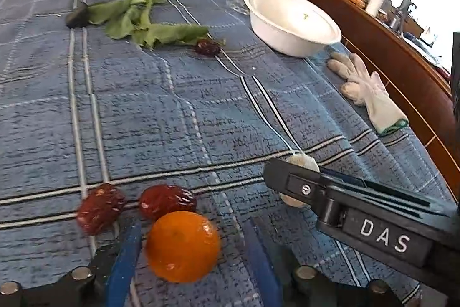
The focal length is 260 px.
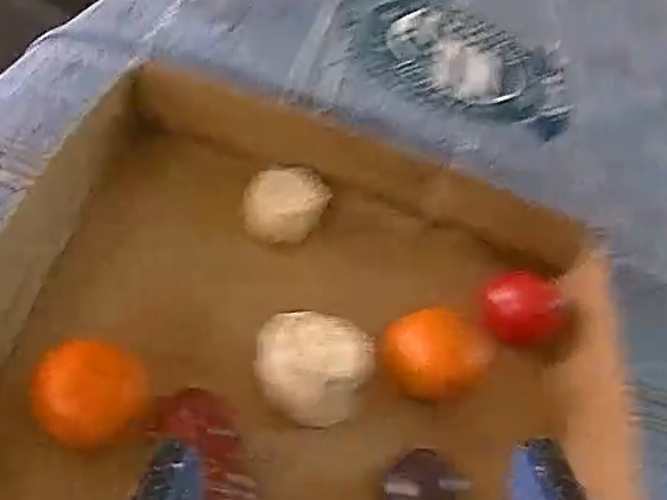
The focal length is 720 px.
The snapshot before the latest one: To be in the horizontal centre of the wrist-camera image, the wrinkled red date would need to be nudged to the right.
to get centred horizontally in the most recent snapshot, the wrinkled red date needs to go right.
